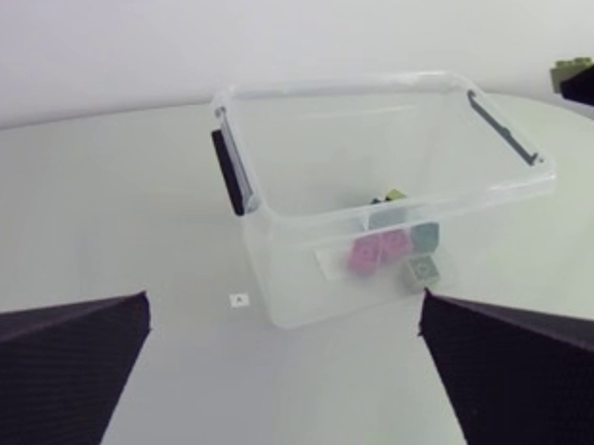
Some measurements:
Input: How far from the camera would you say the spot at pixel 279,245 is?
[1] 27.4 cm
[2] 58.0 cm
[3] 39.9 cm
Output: [1] 27.4 cm
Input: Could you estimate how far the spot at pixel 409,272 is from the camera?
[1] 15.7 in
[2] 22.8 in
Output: [1] 15.7 in
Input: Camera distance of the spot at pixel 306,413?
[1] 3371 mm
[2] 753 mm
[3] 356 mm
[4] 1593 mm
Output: [3] 356 mm
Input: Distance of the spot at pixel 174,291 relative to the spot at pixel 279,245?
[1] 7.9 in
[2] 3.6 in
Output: [1] 7.9 in
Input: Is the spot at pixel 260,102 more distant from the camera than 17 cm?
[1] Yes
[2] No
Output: [1] Yes
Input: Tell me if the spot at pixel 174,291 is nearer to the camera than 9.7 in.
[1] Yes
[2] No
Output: [2] No
